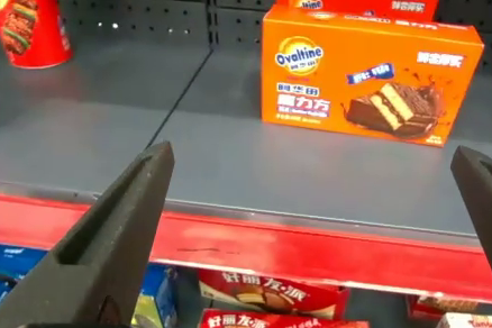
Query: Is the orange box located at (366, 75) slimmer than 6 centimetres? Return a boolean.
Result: false
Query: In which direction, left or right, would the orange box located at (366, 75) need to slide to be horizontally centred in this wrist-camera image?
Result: left
